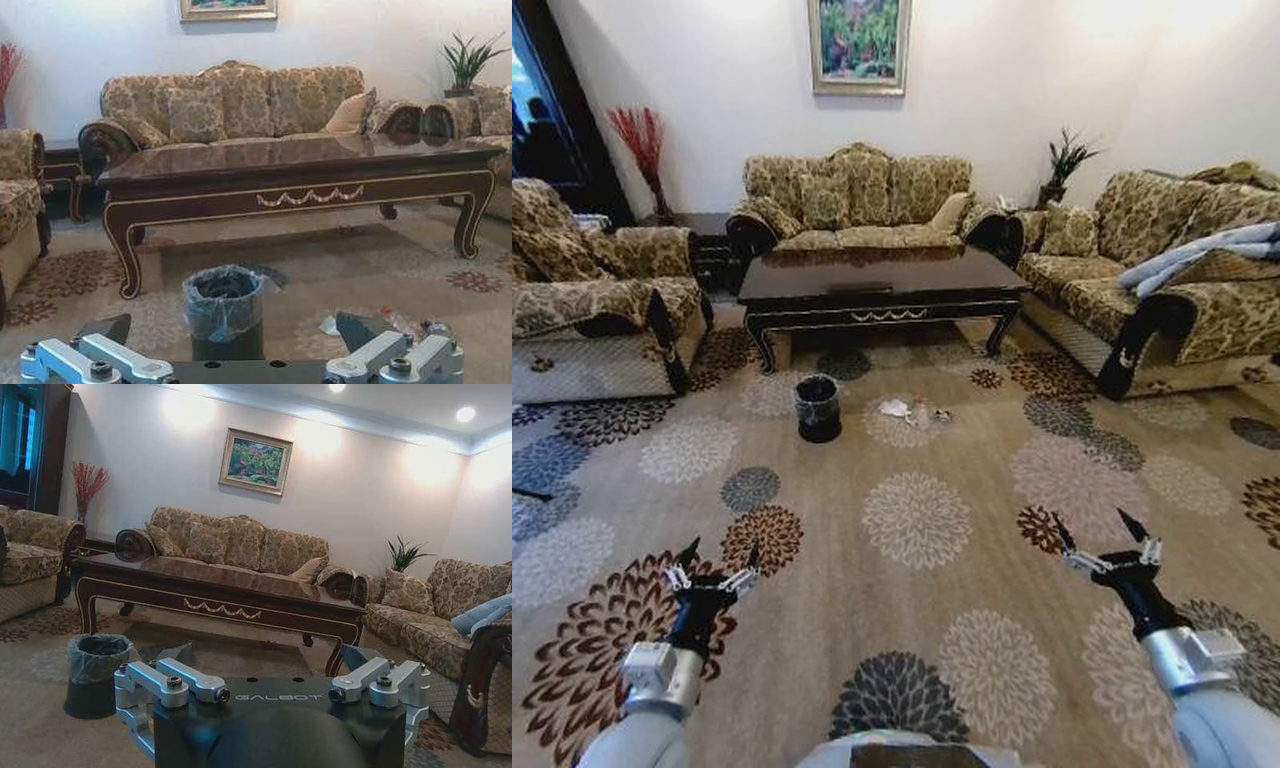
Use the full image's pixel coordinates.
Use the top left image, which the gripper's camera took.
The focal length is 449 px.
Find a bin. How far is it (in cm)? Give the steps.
Location: (225, 313)
Edges: (185, 312), (262, 312)
Apparent size = 262 - 185 = 77 px
Real size: about 21.6 cm
Distance from the camera = focal length * real size / apparent size = 449 * 21.6 / 77 = 126.0 cm
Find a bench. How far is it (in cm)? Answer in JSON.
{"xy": [301, 185], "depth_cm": 183.2}
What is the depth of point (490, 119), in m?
2.629
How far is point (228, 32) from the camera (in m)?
3.635
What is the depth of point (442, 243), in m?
2.250
